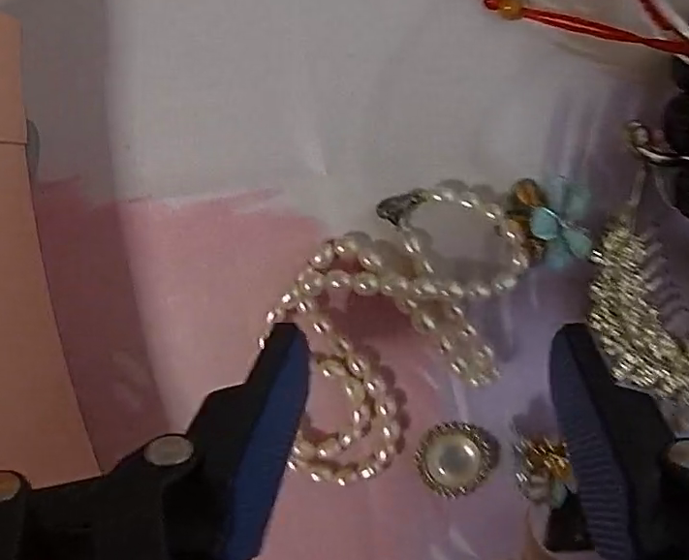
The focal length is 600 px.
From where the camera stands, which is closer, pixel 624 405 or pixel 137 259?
pixel 624 405

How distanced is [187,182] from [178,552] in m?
0.10

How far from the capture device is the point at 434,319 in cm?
14.4

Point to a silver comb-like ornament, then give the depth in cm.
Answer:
(632, 311), 13.5 cm

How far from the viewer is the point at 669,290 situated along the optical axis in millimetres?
135

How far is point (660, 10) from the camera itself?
0.361 feet

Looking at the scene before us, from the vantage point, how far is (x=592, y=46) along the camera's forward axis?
128 mm

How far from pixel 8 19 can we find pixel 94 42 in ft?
0.10

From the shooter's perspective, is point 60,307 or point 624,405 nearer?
point 624,405

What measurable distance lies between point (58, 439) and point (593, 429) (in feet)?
0.43

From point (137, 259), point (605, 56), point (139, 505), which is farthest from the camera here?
point (137, 259)

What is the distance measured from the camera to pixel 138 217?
0.482ft

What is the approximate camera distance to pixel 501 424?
0.15 m

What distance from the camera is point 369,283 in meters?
0.14

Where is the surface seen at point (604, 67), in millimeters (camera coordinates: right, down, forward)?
(63, -51, 129)

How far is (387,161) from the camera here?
138 mm

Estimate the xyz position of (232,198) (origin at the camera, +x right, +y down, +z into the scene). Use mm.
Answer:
(-28, -19, 144)

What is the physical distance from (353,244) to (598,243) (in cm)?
6.0

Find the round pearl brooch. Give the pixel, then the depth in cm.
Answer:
(456, 460), 15.0 cm

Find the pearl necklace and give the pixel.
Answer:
[368,282]
